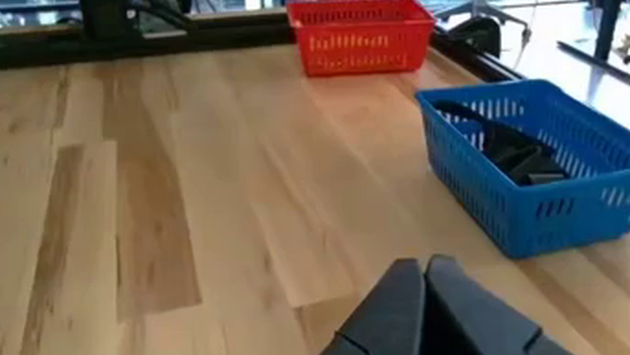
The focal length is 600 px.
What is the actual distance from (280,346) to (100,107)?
362mm

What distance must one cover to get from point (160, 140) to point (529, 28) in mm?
3342

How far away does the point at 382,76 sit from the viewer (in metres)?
0.630

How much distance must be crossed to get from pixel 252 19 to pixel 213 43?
0.256 ft

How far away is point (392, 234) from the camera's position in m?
0.376

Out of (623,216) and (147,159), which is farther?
(147,159)

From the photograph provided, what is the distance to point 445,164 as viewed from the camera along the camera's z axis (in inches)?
16.19

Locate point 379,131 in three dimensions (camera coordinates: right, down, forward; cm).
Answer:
(5.7, -4.0, 51.3)

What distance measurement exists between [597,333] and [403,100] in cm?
32.5

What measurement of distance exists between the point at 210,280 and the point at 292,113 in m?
0.242

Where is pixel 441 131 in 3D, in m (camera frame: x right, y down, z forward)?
(0.086, -0.031, 0.395)

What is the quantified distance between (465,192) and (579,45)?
11.140 feet

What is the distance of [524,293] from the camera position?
0.321 meters

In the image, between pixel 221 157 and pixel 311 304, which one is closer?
pixel 311 304

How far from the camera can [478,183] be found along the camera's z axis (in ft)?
1.175

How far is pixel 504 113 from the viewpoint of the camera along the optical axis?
45.3 cm

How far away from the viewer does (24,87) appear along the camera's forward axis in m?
0.626

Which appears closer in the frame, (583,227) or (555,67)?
(583,227)

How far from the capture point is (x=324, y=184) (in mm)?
433

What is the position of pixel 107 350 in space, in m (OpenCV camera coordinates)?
(-0.100, 0.084, 0.298)

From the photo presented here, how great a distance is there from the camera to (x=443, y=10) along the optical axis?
362.2cm

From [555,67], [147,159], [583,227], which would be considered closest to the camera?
[583,227]

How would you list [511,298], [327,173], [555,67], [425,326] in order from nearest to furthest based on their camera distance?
[425,326], [511,298], [327,173], [555,67]
